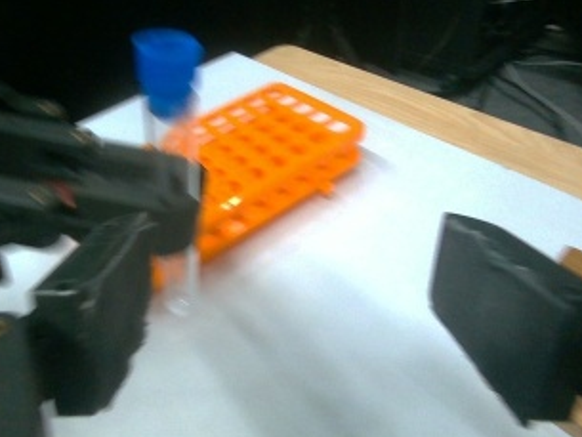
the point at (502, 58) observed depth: 171.5 centimeters.
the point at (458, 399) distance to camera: 24.1 centimeters.
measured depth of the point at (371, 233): 33.4 centimeters.
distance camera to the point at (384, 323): 27.8 centimeters.
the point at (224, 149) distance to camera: 35.1 centimeters.
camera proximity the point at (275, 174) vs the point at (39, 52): The point at (275, 174).
